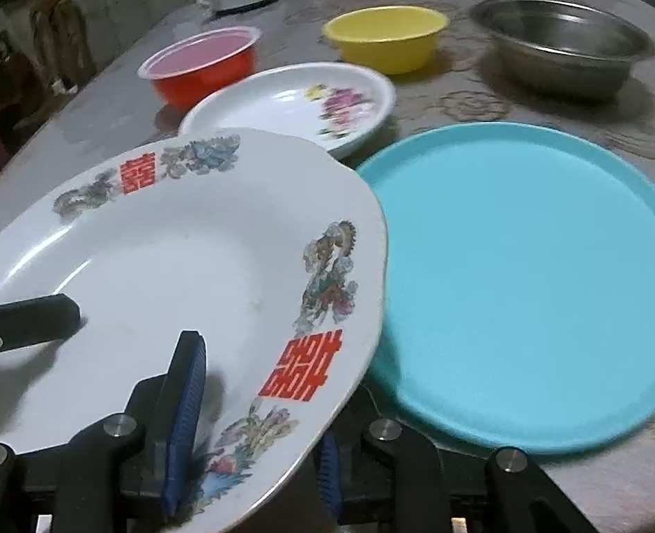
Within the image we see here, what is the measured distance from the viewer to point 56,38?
68.99 inches

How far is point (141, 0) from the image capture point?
1.725 m

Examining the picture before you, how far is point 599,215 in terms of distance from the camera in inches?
7.65

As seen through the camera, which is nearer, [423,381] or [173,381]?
[173,381]

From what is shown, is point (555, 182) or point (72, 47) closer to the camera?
point (555, 182)

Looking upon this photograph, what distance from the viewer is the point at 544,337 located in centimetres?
15.9

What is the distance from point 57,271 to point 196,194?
7.7 centimetres

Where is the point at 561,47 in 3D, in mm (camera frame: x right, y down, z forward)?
(235, -198, 329)

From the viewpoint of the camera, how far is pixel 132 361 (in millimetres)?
137

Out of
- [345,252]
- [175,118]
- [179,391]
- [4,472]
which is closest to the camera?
[4,472]

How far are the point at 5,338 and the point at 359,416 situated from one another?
0.420 feet

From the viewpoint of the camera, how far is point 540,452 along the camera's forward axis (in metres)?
0.126

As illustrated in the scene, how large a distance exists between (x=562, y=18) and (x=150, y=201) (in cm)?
40.5

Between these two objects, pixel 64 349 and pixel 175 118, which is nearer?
pixel 64 349

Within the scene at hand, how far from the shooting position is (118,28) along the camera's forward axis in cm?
182.1

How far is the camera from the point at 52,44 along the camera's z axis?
1.763 meters

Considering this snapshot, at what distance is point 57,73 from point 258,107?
7.547 ft

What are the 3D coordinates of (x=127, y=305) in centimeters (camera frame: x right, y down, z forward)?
(-7.8, 1.7, 15.5)

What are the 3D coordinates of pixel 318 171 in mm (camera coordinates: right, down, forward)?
(-3, -33, 148)

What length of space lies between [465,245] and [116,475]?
0.575ft

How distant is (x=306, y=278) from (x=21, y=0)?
8.861 feet

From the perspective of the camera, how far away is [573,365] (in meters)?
0.147

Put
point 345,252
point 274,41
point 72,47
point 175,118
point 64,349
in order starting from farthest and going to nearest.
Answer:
point 72,47
point 274,41
point 175,118
point 64,349
point 345,252
